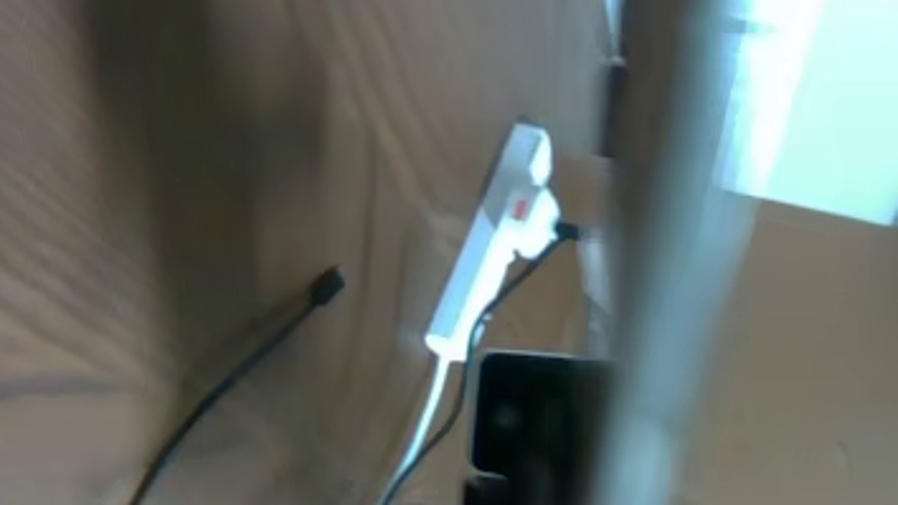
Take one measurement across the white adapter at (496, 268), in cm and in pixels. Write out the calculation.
Real span ~ 20.6 cm
Edges: (459, 360), (549, 140)
Span in pixels = sqrt((549 - 459)**2 + (360 - 140)**2) = 238 px
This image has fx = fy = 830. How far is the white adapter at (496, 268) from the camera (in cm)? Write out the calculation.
Depth = focal length * real span / span in pixels = 830 * 20.6 / 238 = 71.8 cm
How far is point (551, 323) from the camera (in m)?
1.023
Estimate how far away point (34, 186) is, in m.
0.282
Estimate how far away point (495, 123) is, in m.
0.668
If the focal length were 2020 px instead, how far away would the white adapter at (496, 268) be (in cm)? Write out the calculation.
Depth = focal length * real span / span in pixels = 2020 * 20.6 / 238 = 174.8 cm
